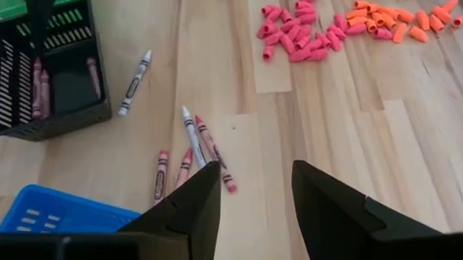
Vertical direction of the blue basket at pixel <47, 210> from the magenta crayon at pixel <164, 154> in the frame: down
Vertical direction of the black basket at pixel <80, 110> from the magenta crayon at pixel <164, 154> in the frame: up
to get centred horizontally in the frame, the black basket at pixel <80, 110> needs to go right.
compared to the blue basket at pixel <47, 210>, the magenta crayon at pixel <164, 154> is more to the right in this shot.
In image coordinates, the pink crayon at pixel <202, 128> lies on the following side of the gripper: left.
